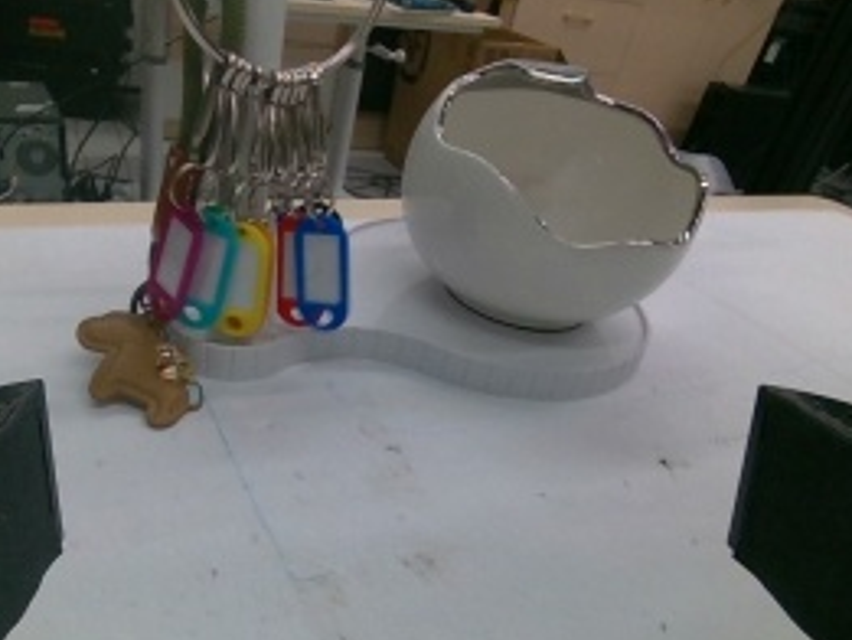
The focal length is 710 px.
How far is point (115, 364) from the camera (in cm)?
26.8
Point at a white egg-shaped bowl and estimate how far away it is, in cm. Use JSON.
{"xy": [550, 191], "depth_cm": 38.2}
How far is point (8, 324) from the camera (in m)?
0.299
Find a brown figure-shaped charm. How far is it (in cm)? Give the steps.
Location: (142, 370)
Opposite edges: (90, 380), (189, 358)
Apparent span = √((189 - 90)² + (380 - 358)²) = 101 px
Physical span ≈ 3.9 cm
Depth = focal length × physical span / apparent span = 710 × 3.9 / 101 = 27.4 cm
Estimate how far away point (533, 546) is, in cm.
23.7
